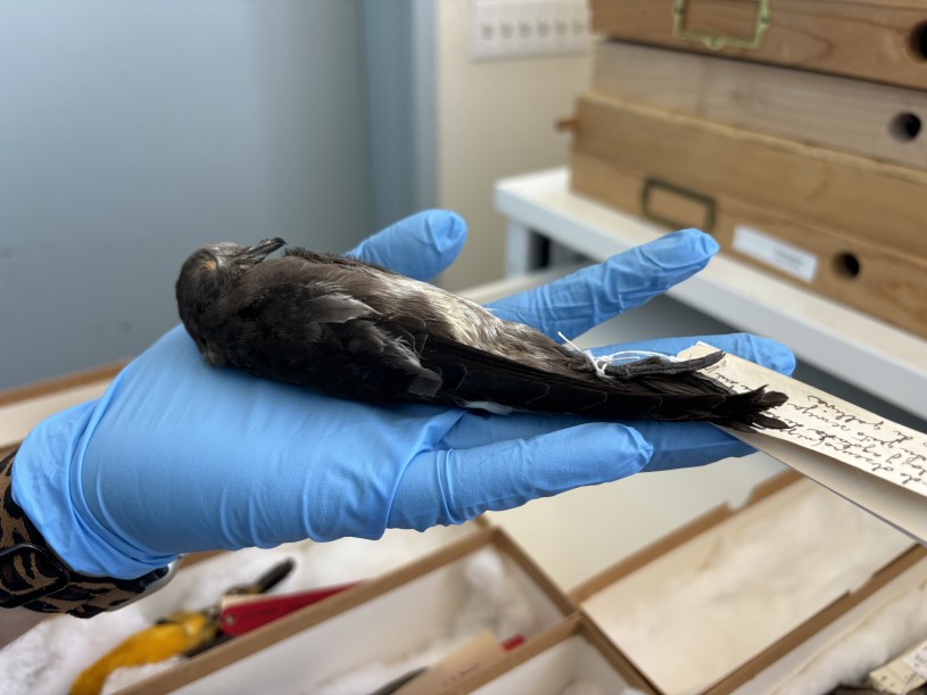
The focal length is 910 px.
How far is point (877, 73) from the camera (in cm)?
29.8
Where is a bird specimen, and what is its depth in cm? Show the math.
Pixel: (422, 344)
Opposite edges: (176, 289), (781, 425)
Size in the image = √((781 - 176)² + (425 - 289)²) = 620 px
Physical size ≈ 17.1 cm
Distance = focal length · physical size / size in the image = 910 · 17.1 / 620 = 25.1 cm
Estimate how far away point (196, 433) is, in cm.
26.1
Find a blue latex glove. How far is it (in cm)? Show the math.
Pixel: (331, 446)
Opposite edges: (24, 503), (780, 349)
Size in the image = √((780 - 24)² + (503 - 349)²) = 772 px
Physical size ≈ 22.0 cm
Distance = focal length · physical size / size in the image = 910 · 22.0 / 772 = 25.9 cm
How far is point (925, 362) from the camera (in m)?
0.299
